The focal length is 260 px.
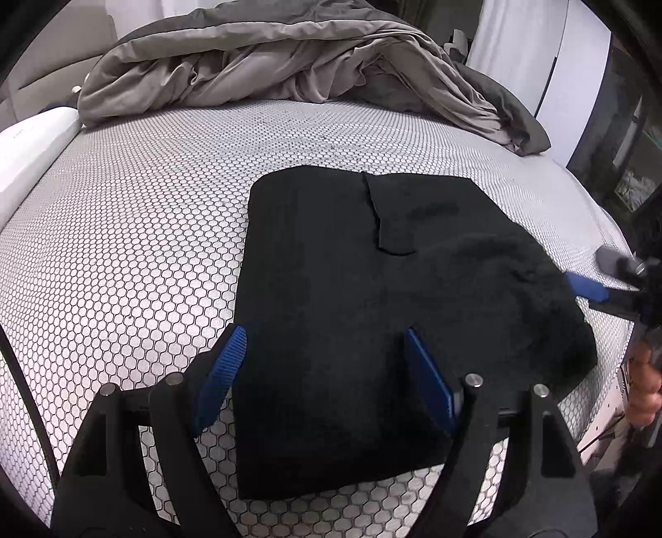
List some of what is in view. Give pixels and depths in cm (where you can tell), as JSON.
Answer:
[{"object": "mattress", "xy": [145, 231]}, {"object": "crumpled grey duvet", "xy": [269, 62], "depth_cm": 37.9}, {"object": "pants", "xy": [372, 289], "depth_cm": 15.7}, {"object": "white pillow", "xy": [32, 140]}]

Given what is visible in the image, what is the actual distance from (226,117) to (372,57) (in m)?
0.384

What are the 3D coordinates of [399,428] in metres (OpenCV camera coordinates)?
(0.038, 0.080, 0.109)

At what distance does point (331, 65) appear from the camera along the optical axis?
17.66 inches

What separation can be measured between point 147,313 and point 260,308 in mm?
82

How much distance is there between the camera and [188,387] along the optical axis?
67mm

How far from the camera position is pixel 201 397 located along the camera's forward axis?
66 mm

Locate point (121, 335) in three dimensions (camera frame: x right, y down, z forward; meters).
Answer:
(-0.134, 0.042, 0.125)

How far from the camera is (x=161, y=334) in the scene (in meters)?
0.134

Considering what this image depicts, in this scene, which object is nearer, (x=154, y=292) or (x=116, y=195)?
(x=154, y=292)

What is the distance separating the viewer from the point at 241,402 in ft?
0.362

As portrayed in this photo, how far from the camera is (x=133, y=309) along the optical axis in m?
0.138

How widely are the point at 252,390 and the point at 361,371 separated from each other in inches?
2.25

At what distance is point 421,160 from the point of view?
0.389 metres

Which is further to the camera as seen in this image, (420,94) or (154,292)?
(420,94)

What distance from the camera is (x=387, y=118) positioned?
0.523 meters

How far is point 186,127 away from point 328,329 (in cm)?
43.9

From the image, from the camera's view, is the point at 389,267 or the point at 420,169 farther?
the point at 420,169
